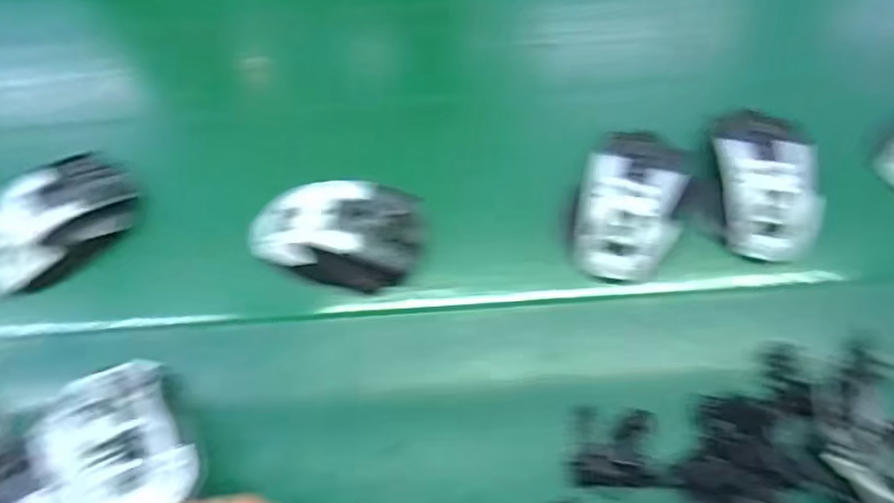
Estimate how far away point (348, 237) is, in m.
0.41
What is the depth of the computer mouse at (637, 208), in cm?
42.7
